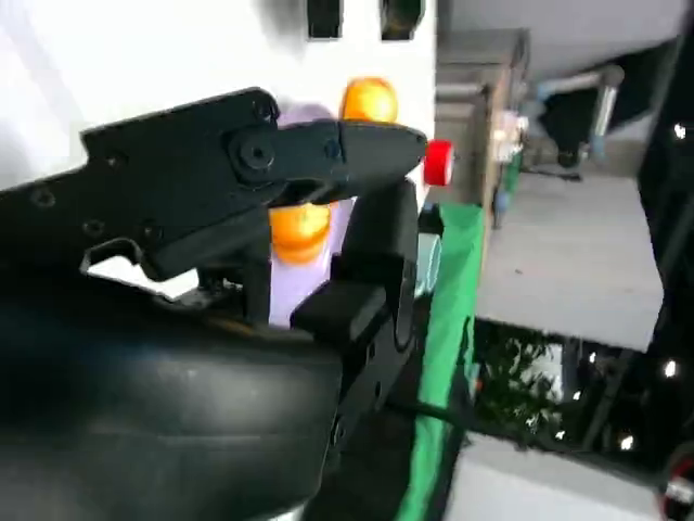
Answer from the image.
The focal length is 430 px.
If I'm looking through this camera, how far away is the surface at (640, 32)? It's about 89.3 inches away.
Depth of the surface at (108, 450) from the viewer? 2.0 inches.
Out of the surface at (655, 169) and the surface at (324, 24), which is closer in? The surface at (324, 24).
